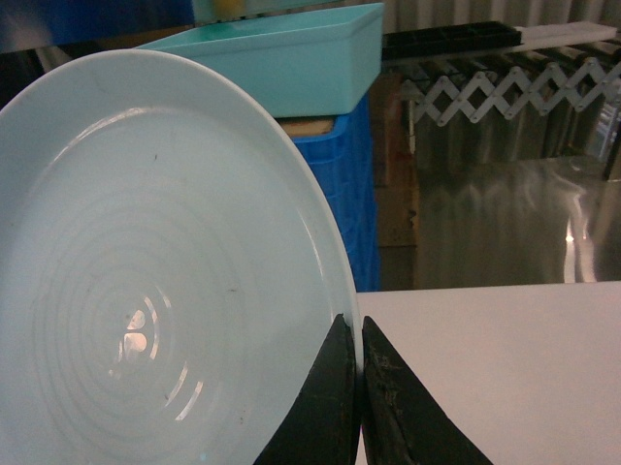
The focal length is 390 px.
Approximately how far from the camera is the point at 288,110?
49.8 cm

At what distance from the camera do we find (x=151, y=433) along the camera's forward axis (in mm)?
124

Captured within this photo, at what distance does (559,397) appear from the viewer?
1.183ft

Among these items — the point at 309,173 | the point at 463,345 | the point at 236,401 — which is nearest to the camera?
the point at 309,173

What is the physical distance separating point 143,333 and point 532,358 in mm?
399

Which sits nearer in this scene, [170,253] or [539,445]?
[170,253]

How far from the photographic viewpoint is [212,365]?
4.75 inches

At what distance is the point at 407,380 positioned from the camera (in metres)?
0.076

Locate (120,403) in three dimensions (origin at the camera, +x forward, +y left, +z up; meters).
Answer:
(0.130, 0.066, -0.054)

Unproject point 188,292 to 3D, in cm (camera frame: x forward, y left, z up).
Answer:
(12.4, 4.1, -1.6)

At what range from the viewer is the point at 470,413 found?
36.3cm

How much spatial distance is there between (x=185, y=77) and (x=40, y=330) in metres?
0.108

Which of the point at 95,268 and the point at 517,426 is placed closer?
the point at 95,268

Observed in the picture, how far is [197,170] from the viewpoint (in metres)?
0.124

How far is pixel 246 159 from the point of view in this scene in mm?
116

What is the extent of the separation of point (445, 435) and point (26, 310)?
0.505 ft

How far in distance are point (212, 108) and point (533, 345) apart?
0.423 m

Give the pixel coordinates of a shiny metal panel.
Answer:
(504, 222)
